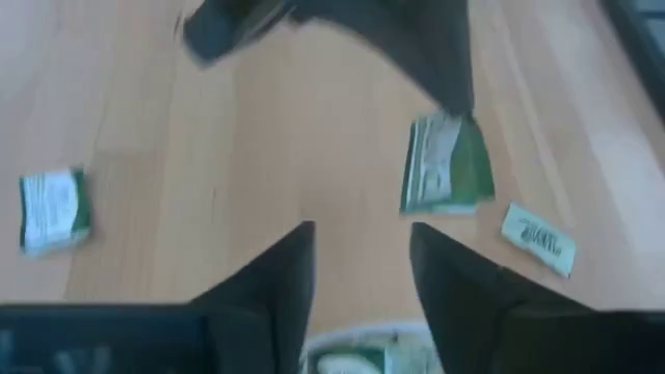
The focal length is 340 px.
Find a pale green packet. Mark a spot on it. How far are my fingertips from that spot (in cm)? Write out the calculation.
Where the fingertips would meet: at (365, 244), depth ≈ 10.9 cm
Pale green packet: at (530, 233), depth ≈ 27.3 cm
Ahead = object depth − fingertip depth = 27.3 − 10.9 = 16.4 cm
Right of the fingertips ≈ 15.1 cm
Down from the fingertips ≈ 1.9 cm
Straight-line distance = √(ahead² + right² + down²) = √(16.4² + 15.1² + 1.9²) = 22.4 cm
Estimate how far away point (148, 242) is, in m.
0.221
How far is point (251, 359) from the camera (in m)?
0.046
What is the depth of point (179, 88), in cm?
26.8
